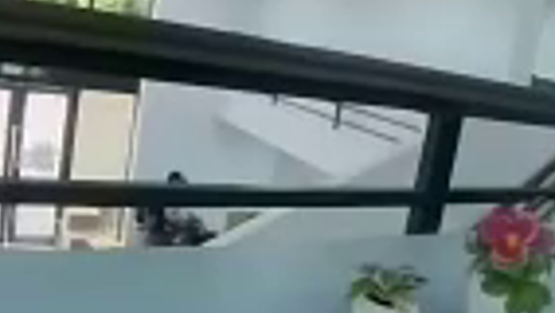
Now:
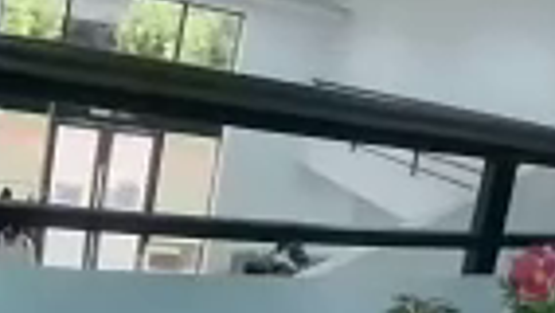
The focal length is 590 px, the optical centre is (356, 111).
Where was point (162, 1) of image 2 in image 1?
out of view
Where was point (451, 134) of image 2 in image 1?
[383, 86]
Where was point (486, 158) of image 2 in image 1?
[424, 111]
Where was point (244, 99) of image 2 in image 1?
[168, 49]
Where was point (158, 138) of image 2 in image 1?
[73, 97]
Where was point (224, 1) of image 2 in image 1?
out of view
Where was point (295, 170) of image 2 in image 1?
[215, 125]
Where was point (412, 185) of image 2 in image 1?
[335, 139]
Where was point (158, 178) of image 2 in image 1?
[74, 139]
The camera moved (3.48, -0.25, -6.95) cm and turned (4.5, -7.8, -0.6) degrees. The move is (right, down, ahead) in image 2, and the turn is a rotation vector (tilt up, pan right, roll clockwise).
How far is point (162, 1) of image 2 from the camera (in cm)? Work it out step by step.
Same point in image 1: out of view, so can't triangulate
Depth ≈ 657.6 cm
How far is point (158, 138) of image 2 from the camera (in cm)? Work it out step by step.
Same point in image 1: (73, 97)
Lens distortion: too large to triangulate
Depth ≈ 726.1 cm
